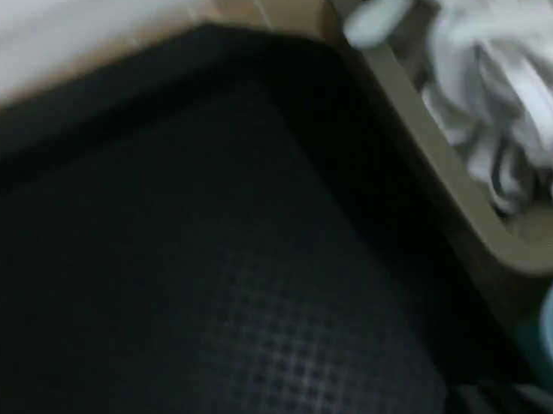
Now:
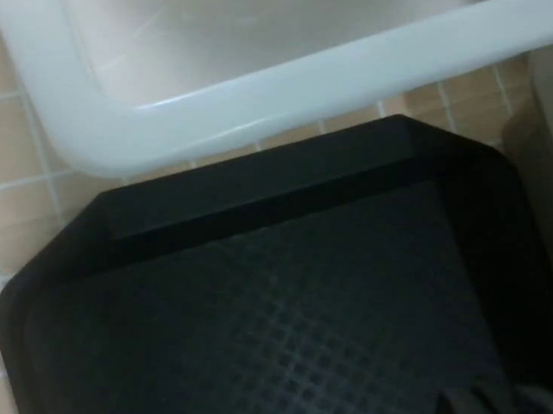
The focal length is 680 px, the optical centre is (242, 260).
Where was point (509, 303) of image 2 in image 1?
[352, 183]
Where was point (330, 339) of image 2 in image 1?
[180, 252]
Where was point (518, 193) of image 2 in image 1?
[339, 73]
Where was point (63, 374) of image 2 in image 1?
out of view
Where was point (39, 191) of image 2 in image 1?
out of view
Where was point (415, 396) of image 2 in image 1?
[276, 290]
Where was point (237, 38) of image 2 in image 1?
out of view
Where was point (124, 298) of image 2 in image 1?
out of view
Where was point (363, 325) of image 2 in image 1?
[211, 231]
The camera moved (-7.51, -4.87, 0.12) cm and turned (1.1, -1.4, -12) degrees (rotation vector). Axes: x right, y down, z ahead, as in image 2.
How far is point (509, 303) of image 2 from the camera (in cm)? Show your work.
Match in image 1: (352, 183)
Lens distortion: small
Corrected for the turn = (352, 183) rotated by (-1.1, 1.4, 12) degrees = (381, 222)
Disparity in x = 381 - 509 = -128 px
Pixels from centre = 381 - 242 = 139 px
Depth = (focal length * move right - pixels from centre * move ahead) / disparity = (680 * (-7.51) - 139 * 0.12) / (-128) = (-5106.8 - 16.68) / (-128) = -5123.48 / (-128) = 40.0 cm
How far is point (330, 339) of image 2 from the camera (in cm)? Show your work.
Match in image 1: (180, 252)
Lens distortion: small
Corrected for the turn = (180, 252) rotated by (-1.1, 1.4, 12) degrees = (198, 254)
Disparity in x = 198 - 330 = -132 px
Pixels from centre = 198 - 242 = -44 px
Depth = (focal length * move right - pixels from centre * move ahead) / disparity = (680 * (-7.51) - (-44) * 0.12) / (-132) = (-5106.8 - (-5.28)) / (-132) = -5101.52 / (-132) = 38.6 cm
